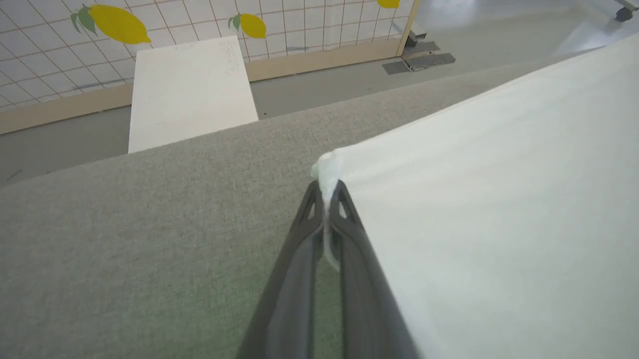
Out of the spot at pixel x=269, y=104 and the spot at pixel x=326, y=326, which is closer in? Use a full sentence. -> Of the two, the spot at pixel x=269, y=104 and the spot at pixel x=326, y=326, the one nearest the camera is the spot at pixel x=326, y=326.
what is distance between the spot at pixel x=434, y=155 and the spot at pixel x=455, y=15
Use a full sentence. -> The 3D distance between the spot at pixel x=434, y=155 and the spot at pixel x=455, y=15 comes to 105.1 centimeters.
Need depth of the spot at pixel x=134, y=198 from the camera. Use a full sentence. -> The range from the camera to the spot at pixel x=134, y=198 is 13.9 centimeters.
